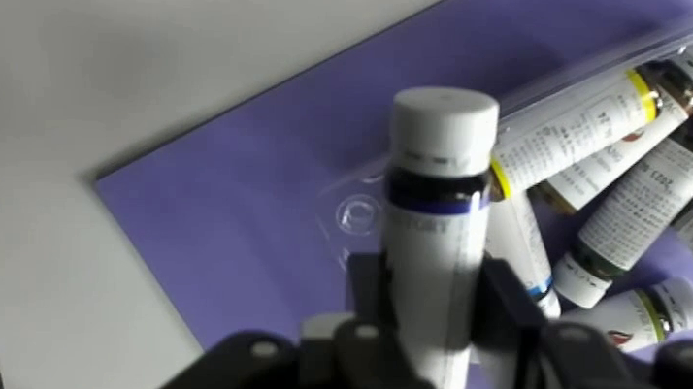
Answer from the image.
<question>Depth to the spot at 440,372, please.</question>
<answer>16.8 cm</answer>
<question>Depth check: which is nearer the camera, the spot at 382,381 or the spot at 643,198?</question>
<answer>The spot at 382,381</answer>
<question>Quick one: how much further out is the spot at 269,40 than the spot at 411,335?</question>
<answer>10.8 cm</answer>
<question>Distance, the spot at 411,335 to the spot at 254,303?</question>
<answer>16.0 cm</answer>
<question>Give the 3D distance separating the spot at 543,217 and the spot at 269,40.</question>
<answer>13.2 cm</answer>
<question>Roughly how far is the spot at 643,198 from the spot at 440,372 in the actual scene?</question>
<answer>14.8 cm</answer>
